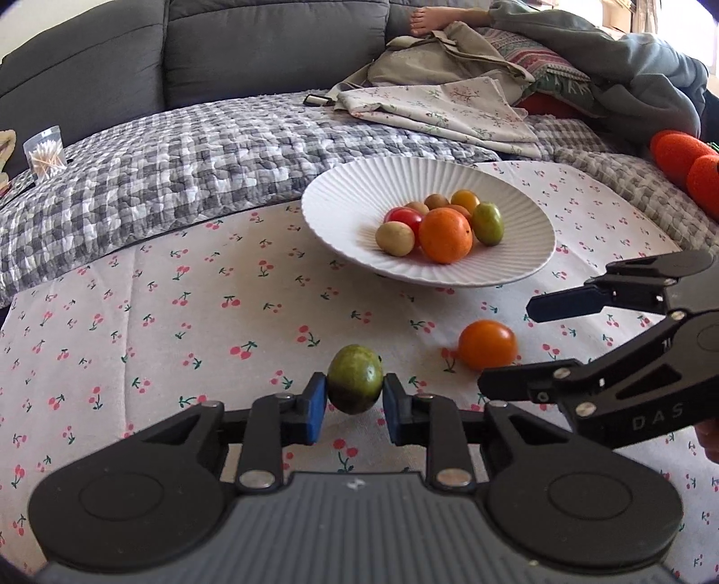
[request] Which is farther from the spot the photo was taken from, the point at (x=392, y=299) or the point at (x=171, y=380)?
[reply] point at (x=392, y=299)
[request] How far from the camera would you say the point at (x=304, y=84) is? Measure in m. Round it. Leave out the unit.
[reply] 0.67
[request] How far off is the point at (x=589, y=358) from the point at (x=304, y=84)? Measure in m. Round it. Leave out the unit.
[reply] 0.79
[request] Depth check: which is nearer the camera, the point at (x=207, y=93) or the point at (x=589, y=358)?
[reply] point at (x=589, y=358)
